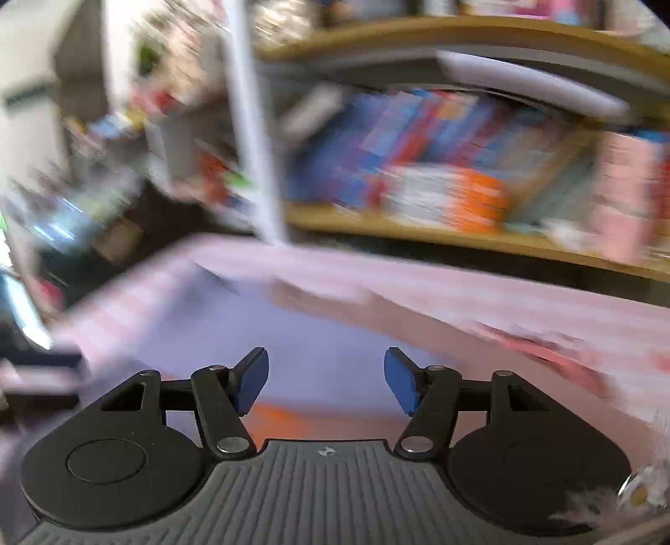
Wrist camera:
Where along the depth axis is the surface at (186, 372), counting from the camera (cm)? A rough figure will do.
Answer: 26
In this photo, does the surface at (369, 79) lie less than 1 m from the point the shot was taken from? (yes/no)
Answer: yes
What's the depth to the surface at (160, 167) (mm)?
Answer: 713
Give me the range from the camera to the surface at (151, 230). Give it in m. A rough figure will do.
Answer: 0.55
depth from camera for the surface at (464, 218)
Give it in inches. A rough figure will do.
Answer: 15
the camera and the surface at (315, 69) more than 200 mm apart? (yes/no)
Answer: yes
